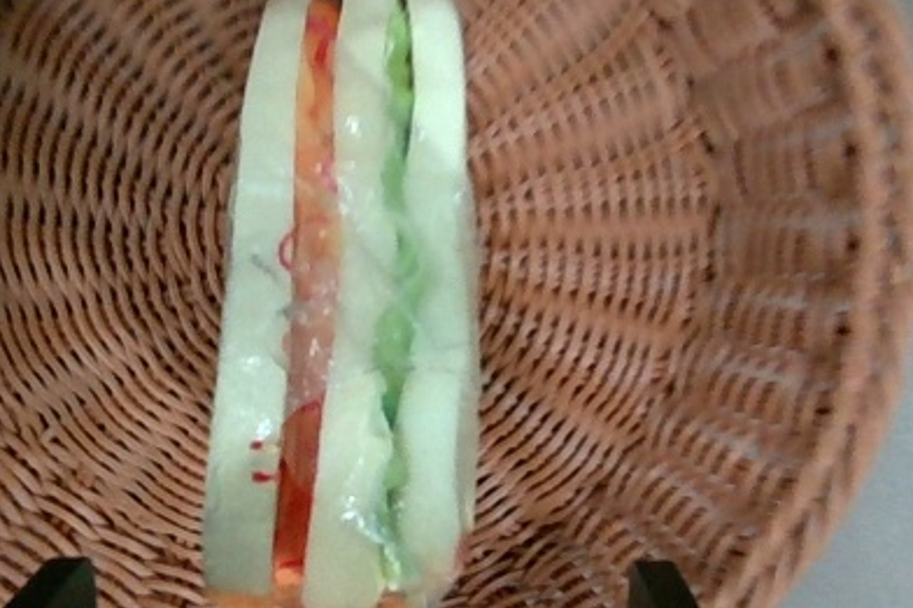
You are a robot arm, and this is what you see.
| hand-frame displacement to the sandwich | 0.4 cm left, 4.4 cm up, 1.2 cm forward |
